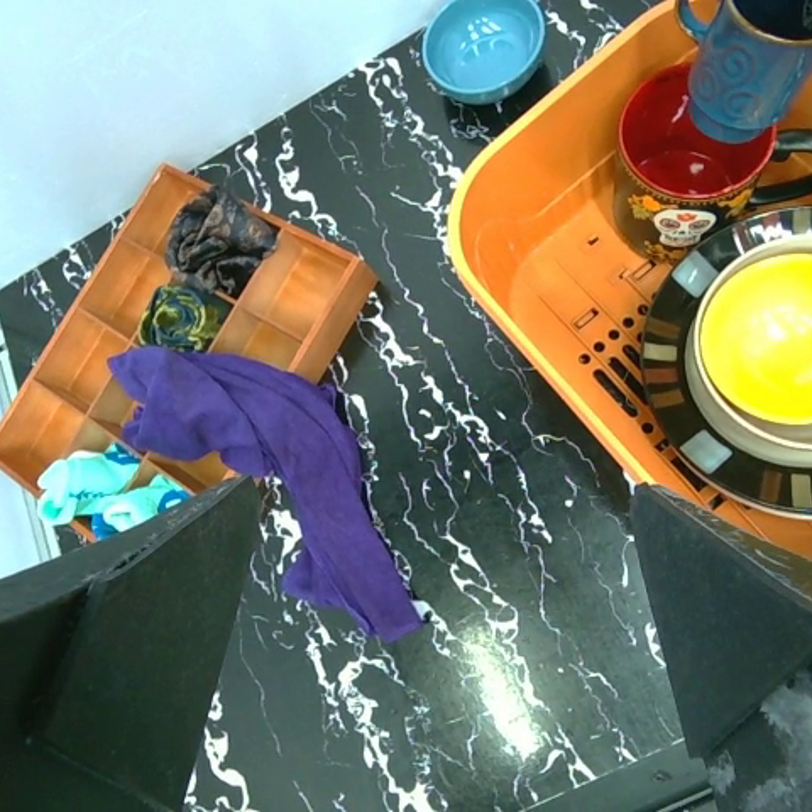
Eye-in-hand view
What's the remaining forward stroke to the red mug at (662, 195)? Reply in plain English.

Along where the gripper points, the separation between its tips and the red mug at (662, 195) is 32.3 cm.

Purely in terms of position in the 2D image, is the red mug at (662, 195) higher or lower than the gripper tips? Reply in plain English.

The red mug at (662, 195) is higher in the 2D image.

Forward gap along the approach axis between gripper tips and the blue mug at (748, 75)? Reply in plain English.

The approach depth from the fingertips to the blue mug at (748, 75) is about 29.0 cm.

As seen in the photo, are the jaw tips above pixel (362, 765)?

Yes.

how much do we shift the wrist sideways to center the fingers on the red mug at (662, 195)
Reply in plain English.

The sideways correction needed to align the end effector with the red mug at (662, 195) is 14.3 cm to the right.

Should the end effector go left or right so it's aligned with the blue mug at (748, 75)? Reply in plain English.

To reach the blue mug at (748, 75), the hand has to go right.

